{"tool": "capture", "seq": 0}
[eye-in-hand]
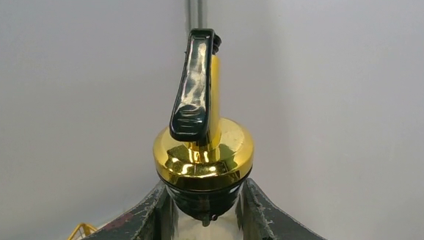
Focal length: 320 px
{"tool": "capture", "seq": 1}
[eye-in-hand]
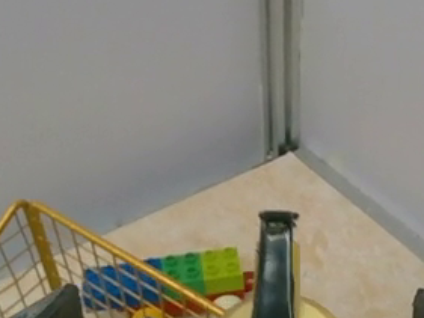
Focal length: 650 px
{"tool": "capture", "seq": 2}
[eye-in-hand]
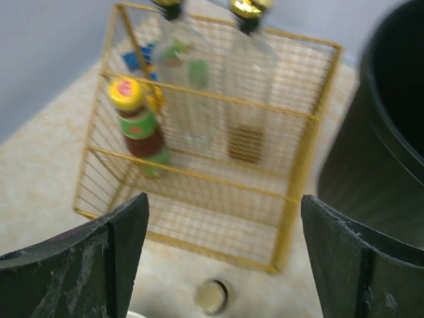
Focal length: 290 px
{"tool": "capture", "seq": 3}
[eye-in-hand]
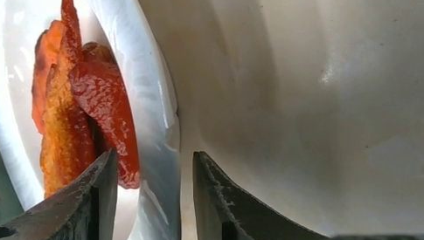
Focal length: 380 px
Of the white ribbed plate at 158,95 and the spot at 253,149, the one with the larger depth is the spot at 253,149.
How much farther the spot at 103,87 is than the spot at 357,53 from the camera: 0.041 m.
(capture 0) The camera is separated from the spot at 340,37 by 0.422 m.
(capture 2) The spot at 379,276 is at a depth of 0.068 m.
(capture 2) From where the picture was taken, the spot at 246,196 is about 0.465 m away.
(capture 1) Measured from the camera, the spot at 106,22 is 0.591 m away.
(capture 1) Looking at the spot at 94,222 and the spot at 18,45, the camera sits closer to the spot at 18,45.
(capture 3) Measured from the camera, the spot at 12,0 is 0.201 m away.
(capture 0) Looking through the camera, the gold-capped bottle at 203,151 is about 0.103 m away.
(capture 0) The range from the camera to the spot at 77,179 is 0.629 m.
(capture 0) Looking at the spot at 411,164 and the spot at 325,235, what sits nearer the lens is the spot at 411,164.
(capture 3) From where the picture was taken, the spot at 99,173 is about 0.112 m away.
